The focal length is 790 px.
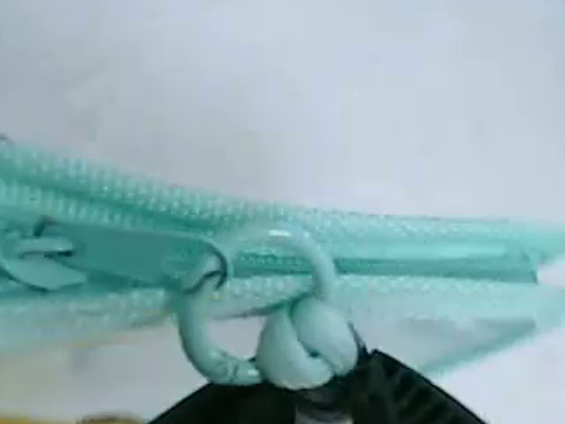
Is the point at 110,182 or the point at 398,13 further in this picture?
the point at 398,13

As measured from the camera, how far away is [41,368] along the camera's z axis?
31.6 centimetres

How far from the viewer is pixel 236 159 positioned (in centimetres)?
39.0

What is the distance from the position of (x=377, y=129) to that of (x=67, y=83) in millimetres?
158

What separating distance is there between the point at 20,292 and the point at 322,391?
51 millimetres

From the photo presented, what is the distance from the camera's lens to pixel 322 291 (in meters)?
0.13

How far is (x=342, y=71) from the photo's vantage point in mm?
439

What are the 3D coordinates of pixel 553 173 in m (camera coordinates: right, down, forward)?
(0.159, -0.023, 0.456)

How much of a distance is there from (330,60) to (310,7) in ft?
0.12

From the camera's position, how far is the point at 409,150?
1.407ft

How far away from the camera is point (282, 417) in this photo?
123 millimetres

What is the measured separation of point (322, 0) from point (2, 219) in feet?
1.18

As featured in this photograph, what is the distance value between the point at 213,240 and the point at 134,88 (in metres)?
0.28

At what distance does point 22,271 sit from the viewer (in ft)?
0.42

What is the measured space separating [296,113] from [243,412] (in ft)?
1.01

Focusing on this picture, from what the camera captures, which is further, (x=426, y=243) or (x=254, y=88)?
(x=254, y=88)

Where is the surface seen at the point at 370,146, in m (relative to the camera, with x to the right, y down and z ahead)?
(0.047, -0.035, 0.421)

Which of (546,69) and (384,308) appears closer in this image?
(384,308)

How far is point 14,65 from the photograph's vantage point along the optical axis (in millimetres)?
374

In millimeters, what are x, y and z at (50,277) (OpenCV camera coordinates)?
(-37, 10, 131)

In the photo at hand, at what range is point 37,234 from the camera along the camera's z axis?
12.9 centimetres
